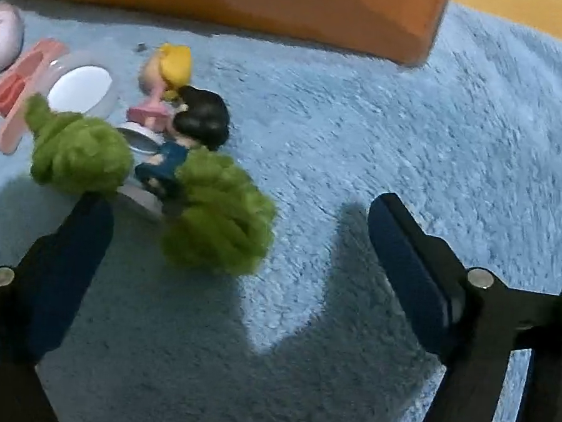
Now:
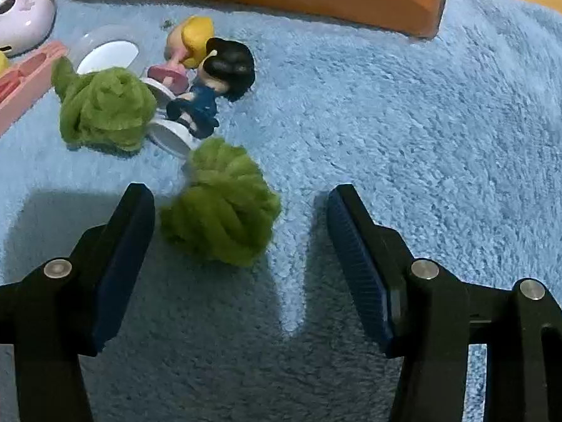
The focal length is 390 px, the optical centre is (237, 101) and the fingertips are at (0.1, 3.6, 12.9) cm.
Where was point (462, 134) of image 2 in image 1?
[451, 172]
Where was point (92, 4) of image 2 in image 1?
[62, 20]
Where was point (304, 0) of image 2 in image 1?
[287, 23]
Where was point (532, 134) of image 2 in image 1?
[521, 170]
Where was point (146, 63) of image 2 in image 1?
[121, 94]
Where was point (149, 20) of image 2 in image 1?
[121, 43]
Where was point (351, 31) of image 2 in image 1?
[337, 59]
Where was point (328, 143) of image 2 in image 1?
[315, 184]
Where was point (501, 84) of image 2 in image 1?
[491, 117]
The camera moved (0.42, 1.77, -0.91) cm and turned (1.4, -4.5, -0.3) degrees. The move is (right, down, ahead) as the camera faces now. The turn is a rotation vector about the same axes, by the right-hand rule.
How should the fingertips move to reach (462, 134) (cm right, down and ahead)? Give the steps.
Same point in image 1: (451, 172)
Lens distortion: too large to triangulate
Depth ≈ 13.1 cm
Right of the camera ≈ 8.6 cm
Down from the camera ≈ 1.3 cm
From the fingertips = (right, down, depth) - fingertips = (8.6, 1.3, 13.1) - (0.1, 3.6, 12.9) = (8.5, -2.3, 0.2) cm
Would closing now pinch that exact spot? no
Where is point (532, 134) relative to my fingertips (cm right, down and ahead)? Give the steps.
Same point in image 1: (521, 170)
Lens distortion: too large to triangulate
Depth ≈ 12.5 cm
Right of the camera ≈ 12.1 cm
Down from the camera ≈ 1.4 cm
From the fingertips = (right, down, depth) - fingertips = (12.1, 1.4, 12.5) - (0.1, 3.6, 12.9) = (12.0, -2.2, -0.4) cm
Would closing now pinch that exact spot? no
